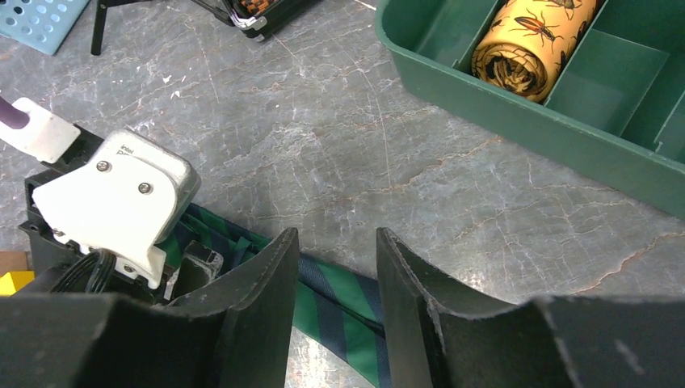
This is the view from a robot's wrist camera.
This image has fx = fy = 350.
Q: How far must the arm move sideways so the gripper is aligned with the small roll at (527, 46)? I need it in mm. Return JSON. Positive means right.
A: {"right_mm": 113}
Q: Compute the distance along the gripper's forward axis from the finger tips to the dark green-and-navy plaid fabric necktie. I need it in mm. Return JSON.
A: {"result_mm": 21}
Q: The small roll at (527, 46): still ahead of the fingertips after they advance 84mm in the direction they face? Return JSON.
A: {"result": true}
